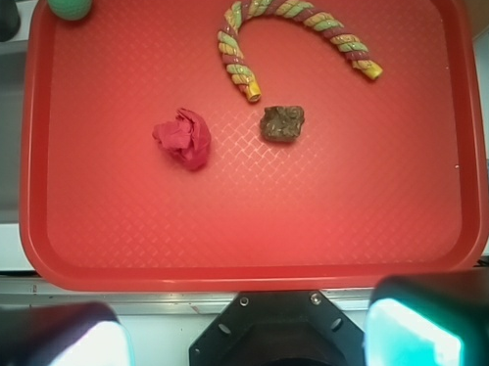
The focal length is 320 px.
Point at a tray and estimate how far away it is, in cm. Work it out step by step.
Location: (396, 234)
Opposite edges: (23, 130), (482, 130)
Size in pixels = 482 - 23 = 459 px
Actual size: about 39.8 cm
Distance = focal length * actual size / size in pixels = 320 * 39.8 / 459 = 27.7 cm
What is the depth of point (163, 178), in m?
0.278
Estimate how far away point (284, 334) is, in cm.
23.1
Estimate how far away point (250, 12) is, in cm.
27.6
